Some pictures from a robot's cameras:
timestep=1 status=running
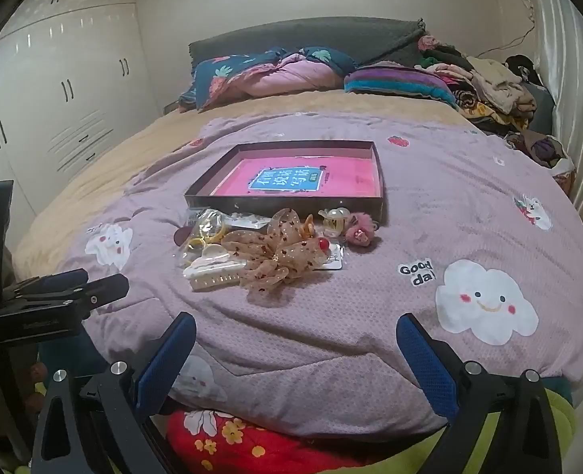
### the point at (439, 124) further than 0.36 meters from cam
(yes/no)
yes

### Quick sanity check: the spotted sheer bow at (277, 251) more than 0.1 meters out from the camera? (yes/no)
yes

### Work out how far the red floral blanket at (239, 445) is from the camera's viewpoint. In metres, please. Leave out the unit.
0.221

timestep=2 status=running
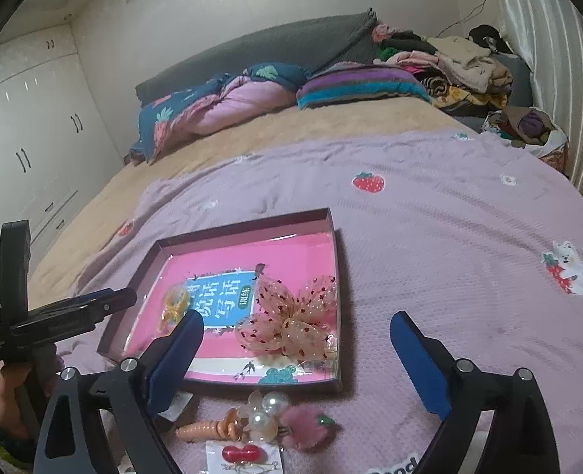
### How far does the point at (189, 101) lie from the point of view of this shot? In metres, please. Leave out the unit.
1.078

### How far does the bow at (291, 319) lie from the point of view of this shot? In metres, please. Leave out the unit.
0.213

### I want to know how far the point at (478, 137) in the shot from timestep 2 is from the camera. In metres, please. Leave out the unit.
0.461

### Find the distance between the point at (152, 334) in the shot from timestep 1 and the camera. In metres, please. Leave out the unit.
0.245

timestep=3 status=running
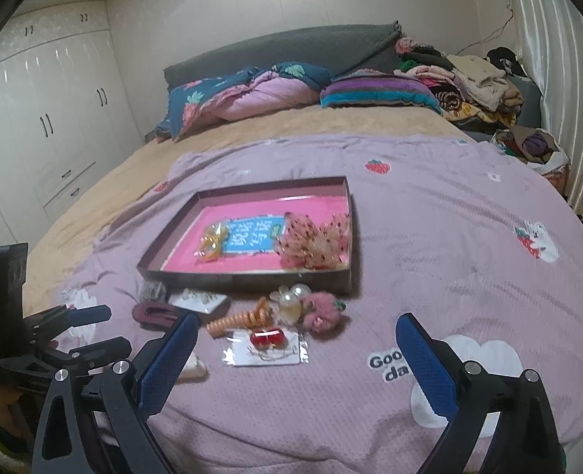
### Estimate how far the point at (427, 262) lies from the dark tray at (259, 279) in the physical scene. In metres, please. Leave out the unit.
0.208

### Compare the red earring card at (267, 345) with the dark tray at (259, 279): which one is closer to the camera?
red earring card

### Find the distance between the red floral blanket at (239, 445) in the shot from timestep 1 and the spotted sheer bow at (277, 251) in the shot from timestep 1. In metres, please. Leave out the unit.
0.254

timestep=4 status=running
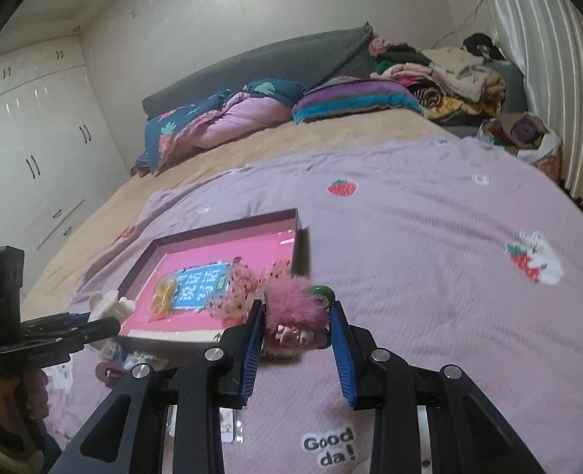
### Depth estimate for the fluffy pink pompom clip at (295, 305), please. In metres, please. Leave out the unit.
0.114

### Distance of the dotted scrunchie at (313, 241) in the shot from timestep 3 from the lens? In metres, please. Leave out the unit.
0.300

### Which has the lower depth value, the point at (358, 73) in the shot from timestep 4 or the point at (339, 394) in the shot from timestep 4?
point at (339, 394) in the shot from timestep 4

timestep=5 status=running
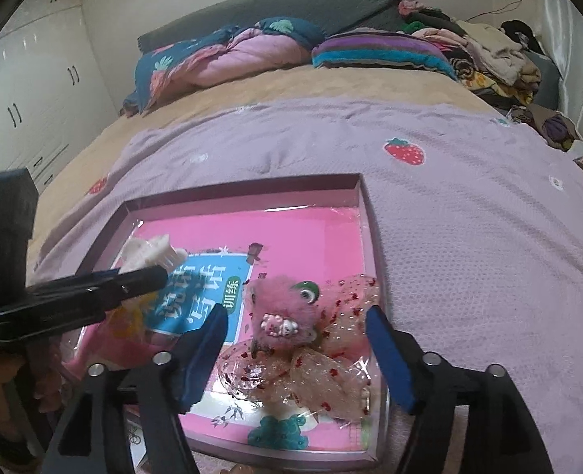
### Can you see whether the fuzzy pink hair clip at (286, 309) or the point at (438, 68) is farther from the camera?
point at (438, 68)

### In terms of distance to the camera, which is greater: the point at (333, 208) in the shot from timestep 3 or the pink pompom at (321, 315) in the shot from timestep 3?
point at (333, 208) in the shot from timestep 3

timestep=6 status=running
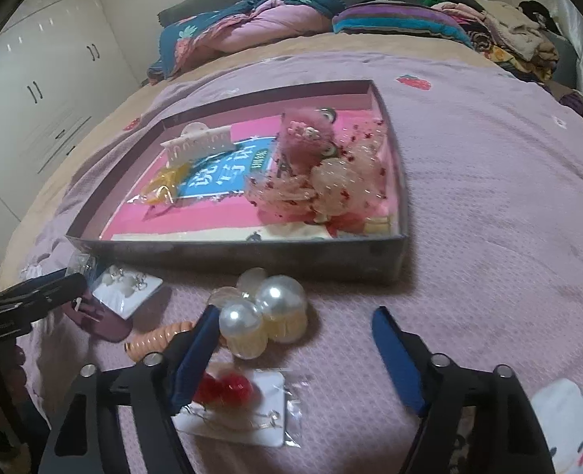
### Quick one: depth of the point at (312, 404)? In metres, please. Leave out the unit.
0.096

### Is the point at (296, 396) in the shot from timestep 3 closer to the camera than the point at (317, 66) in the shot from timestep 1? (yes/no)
yes

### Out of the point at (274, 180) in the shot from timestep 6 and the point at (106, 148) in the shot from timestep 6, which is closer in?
point at (274, 180) in the shot from timestep 6

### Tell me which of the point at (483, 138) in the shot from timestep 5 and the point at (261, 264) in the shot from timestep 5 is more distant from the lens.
point at (483, 138) in the shot from timestep 5

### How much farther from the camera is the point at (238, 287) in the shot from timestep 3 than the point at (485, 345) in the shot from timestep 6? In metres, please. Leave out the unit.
0.202

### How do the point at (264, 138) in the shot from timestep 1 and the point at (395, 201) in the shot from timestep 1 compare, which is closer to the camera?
point at (395, 201) in the shot from timestep 1

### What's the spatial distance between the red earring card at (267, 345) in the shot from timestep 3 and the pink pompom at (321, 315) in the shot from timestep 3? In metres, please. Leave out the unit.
0.063

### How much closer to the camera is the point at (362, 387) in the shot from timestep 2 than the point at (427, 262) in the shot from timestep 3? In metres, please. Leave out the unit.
0.098

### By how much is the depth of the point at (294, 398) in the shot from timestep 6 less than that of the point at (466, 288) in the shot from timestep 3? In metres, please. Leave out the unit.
0.131

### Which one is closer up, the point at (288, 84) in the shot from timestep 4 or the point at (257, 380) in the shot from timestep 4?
point at (257, 380) in the shot from timestep 4

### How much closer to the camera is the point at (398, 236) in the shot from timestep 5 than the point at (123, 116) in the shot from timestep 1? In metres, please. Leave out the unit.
1.737

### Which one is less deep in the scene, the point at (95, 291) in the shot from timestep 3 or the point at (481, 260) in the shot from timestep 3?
point at (481, 260) in the shot from timestep 3

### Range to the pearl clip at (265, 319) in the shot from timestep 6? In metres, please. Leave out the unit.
0.107

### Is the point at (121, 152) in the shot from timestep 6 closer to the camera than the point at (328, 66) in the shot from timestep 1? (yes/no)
yes

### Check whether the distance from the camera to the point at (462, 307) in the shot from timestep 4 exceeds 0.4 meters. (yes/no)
no

